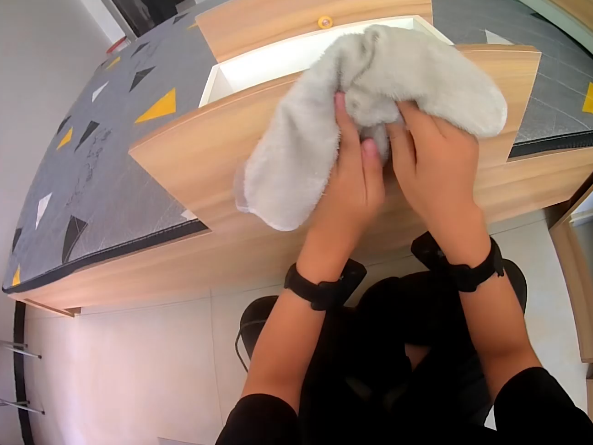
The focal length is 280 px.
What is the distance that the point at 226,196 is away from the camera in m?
0.301

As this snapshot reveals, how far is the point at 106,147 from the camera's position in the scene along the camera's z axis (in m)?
0.603

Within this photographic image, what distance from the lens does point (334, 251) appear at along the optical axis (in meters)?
0.289

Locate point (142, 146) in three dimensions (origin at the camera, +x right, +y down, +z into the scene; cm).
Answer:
(-14.4, -7.1, 22.7)

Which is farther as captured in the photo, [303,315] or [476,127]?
[303,315]

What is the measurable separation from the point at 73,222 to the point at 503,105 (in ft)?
2.501

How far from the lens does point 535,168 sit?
1.028 ft

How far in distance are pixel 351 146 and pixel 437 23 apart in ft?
1.847

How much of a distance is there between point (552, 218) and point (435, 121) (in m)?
0.728

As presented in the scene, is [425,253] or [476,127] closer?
[476,127]

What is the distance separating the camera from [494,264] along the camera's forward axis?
0.214 metres

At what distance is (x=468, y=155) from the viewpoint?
180mm

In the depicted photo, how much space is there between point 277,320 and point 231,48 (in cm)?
44.2

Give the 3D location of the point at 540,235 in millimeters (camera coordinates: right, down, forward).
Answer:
(646, 26, 539)

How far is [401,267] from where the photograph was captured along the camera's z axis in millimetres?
594

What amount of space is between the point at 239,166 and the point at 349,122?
0.370 ft

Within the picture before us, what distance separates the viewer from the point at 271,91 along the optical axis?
7.85 inches

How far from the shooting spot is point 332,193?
0.250 meters

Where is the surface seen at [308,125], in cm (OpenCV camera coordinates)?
(0.8, -7.0, 19.6)

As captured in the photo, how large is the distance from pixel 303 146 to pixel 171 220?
0.853 feet
